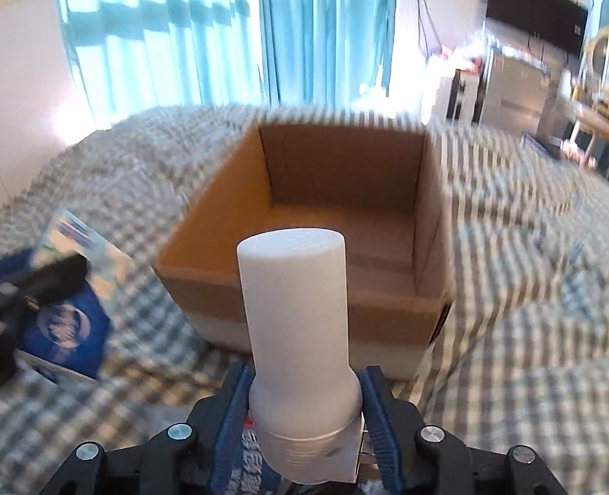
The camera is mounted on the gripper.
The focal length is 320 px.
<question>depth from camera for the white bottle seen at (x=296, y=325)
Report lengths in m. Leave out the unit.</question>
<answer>0.082</answer>
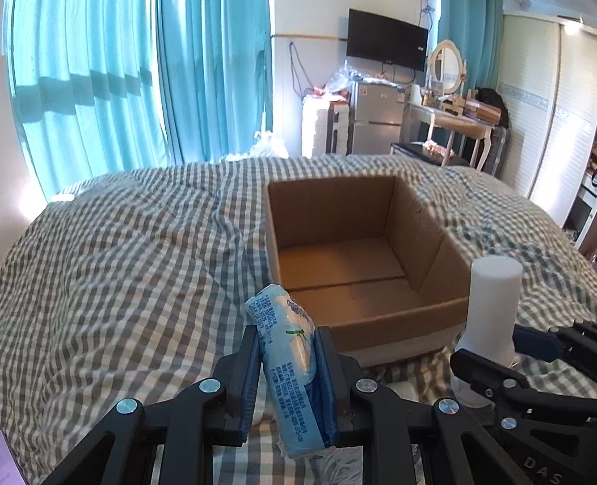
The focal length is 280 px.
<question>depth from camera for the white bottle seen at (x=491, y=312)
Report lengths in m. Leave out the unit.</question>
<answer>0.123</answer>
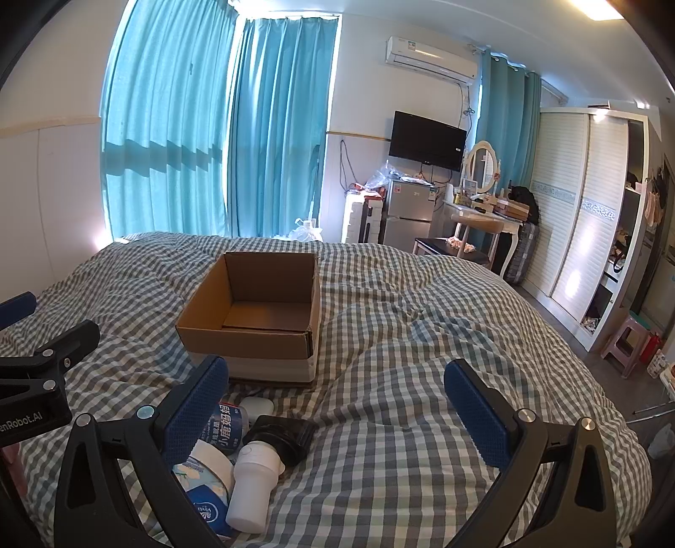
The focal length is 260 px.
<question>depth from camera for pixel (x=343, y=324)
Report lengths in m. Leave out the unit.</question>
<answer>0.481</answer>
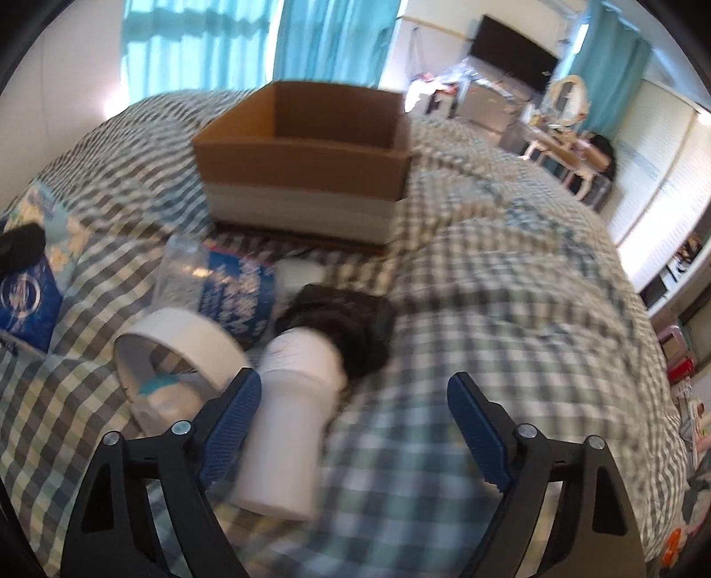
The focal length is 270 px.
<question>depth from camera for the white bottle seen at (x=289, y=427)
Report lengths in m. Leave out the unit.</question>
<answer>0.103</answer>
